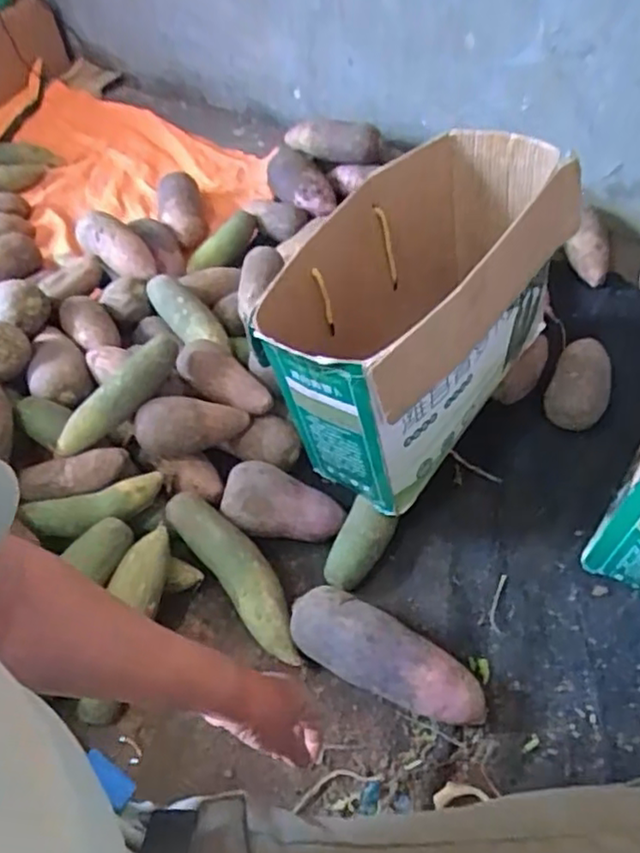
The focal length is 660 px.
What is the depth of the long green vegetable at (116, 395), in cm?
83.4
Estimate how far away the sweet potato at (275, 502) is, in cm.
83.0
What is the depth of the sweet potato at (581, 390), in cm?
89.3
